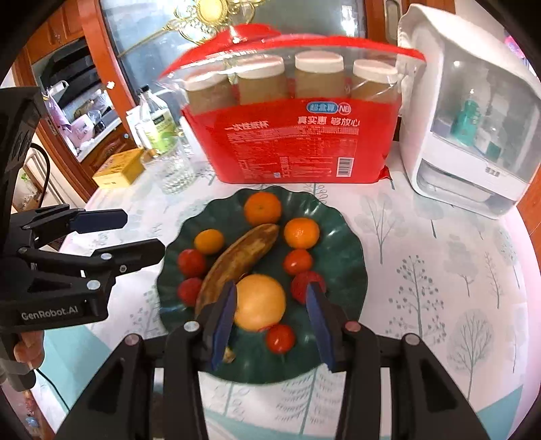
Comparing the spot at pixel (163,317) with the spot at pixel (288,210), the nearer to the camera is the spot at pixel (163,317).
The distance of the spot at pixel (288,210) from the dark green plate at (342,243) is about 8.3 cm.
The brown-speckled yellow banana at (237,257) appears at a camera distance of 20.7 cm.
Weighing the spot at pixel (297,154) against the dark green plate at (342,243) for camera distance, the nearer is the dark green plate at (342,243).
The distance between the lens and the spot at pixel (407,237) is 23.3 cm.
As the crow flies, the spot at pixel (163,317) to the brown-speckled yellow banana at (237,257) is 11.1 cm.
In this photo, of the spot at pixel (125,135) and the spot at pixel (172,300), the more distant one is the spot at pixel (125,135).
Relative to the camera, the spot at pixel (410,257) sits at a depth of 21.6 cm.
